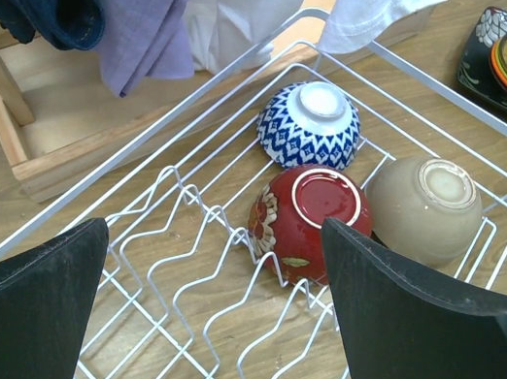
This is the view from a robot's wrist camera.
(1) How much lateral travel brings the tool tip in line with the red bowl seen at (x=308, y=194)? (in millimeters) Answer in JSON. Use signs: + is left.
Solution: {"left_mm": -72}
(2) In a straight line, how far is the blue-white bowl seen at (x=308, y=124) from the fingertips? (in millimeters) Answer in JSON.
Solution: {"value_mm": 253}
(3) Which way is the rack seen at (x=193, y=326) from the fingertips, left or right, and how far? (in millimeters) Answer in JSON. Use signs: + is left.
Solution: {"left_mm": 26}
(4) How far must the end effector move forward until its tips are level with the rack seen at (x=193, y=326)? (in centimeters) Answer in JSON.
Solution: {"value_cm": 3.7}
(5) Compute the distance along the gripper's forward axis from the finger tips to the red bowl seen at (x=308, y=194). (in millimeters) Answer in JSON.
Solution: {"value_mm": 113}
